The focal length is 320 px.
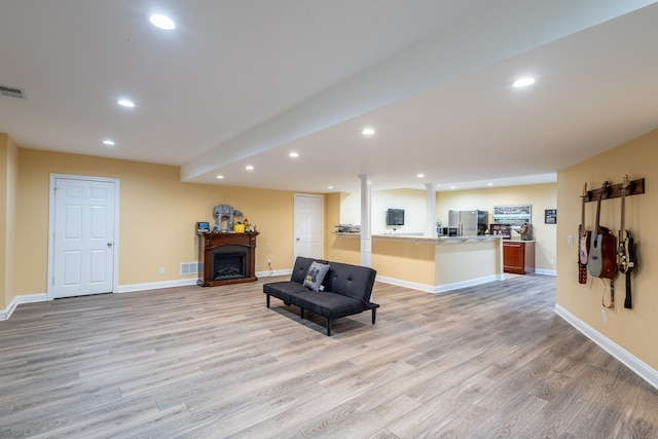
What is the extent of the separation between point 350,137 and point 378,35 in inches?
48.4

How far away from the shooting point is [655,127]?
2.79 m

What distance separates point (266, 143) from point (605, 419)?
382 cm

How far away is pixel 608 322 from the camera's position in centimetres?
352

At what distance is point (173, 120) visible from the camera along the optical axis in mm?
3662

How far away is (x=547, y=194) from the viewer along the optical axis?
333 inches

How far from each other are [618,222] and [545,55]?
276 centimetres

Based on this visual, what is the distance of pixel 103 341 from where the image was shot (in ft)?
11.8

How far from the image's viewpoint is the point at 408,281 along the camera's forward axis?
667 centimetres

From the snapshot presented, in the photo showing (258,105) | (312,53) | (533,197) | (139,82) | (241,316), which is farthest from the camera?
(533,197)

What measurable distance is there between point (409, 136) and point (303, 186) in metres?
4.57

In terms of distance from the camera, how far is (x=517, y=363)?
3143 millimetres

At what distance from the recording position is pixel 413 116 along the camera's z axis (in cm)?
253

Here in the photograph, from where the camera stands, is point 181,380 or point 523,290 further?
point 523,290

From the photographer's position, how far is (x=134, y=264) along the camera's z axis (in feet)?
20.1

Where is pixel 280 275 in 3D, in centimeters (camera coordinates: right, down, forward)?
(-126, 143, 820)

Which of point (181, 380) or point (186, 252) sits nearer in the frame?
point (181, 380)

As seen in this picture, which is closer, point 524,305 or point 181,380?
point 181,380

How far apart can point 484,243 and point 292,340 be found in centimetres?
539

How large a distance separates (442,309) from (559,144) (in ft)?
9.27

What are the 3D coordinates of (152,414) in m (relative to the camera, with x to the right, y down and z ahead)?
(-1.26, 1.39, 2.27)

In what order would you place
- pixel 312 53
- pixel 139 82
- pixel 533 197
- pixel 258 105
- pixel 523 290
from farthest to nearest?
pixel 533 197 > pixel 523 290 > pixel 258 105 > pixel 139 82 > pixel 312 53

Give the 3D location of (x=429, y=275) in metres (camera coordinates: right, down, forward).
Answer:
(1.97, 1.09, 6.26)
